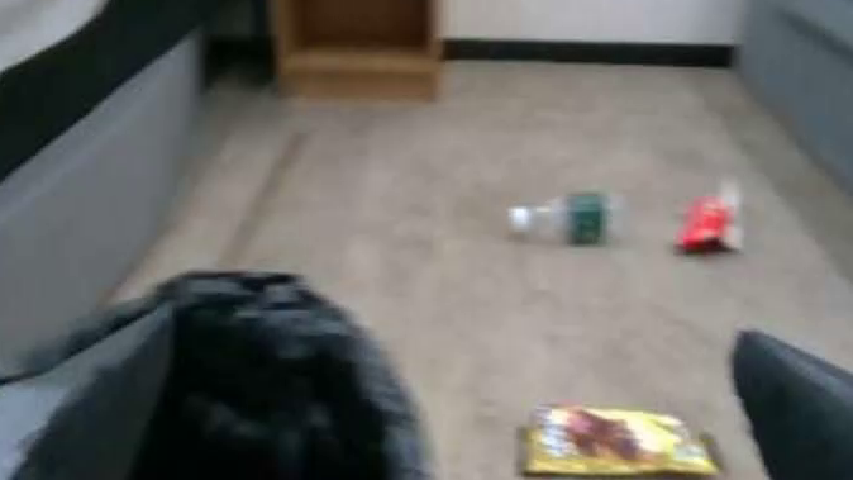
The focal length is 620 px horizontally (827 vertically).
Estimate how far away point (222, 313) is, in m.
0.35
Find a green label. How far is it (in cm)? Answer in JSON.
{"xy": [587, 209], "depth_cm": 99.8}
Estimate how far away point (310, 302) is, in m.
0.35
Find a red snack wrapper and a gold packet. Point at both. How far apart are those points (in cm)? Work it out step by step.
Red snack wrapper: pixel (714, 218), depth ≈ 98.9 cm
Gold packet: pixel (566, 440), depth ≈ 68.9 cm
Gap across the image ≈ 39.2 cm
Depth gap = 98.9 - 68.9 = 30.0 cm
Total distance = √(gap across the image² + depth gap²) = √(39.2² + 30.0²) = 49.4 cm
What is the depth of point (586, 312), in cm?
88.8
